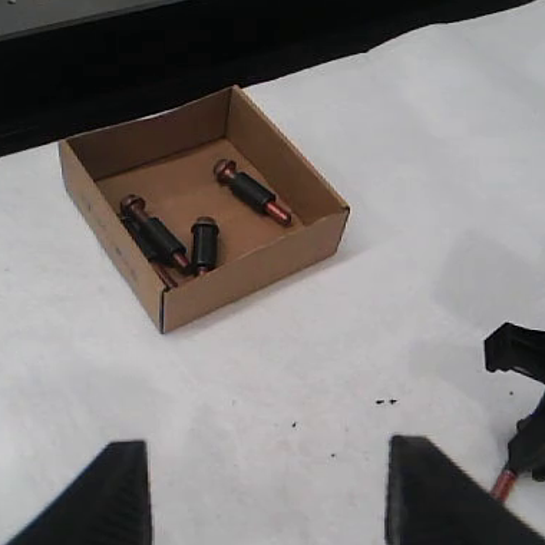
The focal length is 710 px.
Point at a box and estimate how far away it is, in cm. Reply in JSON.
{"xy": [254, 268], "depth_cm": 46.8}
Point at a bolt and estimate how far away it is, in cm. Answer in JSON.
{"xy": [504, 481], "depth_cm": 43.1}
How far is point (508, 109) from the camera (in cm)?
64.9
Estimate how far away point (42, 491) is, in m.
0.395
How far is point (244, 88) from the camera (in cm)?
64.9
